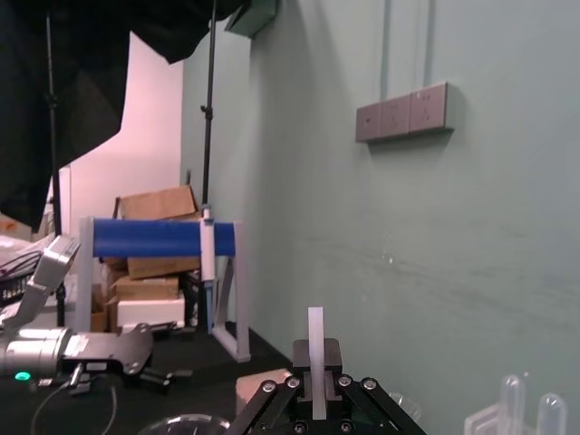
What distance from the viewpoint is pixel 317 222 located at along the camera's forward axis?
111.9 cm

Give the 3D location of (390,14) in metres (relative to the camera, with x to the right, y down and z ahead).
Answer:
(0.235, -0.510, 0.861)

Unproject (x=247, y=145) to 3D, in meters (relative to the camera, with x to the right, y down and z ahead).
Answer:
(-0.203, -0.345, 1.583)

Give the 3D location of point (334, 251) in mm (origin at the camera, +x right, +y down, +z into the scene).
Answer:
(120, 82, 1045)

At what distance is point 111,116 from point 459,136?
1.092 m

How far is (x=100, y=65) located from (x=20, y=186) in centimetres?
46.8

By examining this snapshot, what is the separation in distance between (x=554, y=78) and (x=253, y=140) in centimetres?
114.4

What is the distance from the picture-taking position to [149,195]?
178.3 centimetres

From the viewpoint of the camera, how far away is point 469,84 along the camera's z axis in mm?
685

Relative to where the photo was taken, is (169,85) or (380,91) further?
(169,85)

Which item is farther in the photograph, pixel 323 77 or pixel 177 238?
pixel 323 77

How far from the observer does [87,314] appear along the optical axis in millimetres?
580

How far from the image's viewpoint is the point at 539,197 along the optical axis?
1.896 ft

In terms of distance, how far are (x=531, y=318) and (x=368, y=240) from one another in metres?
0.409

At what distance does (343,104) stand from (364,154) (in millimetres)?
183

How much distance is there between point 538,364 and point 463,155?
389mm

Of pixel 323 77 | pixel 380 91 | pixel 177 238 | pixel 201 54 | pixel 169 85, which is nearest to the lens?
pixel 177 238

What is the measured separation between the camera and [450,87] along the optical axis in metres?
0.697

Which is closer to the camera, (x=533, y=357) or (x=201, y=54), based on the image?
(x=533, y=357)

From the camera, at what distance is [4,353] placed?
0.393 metres

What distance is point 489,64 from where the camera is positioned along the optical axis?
652mm

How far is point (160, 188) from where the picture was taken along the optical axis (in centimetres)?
259.1

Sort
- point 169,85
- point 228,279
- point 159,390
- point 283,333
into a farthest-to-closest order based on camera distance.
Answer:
1. point 169,85
2. point 283,333
3. point 228,279
4. point 159,390
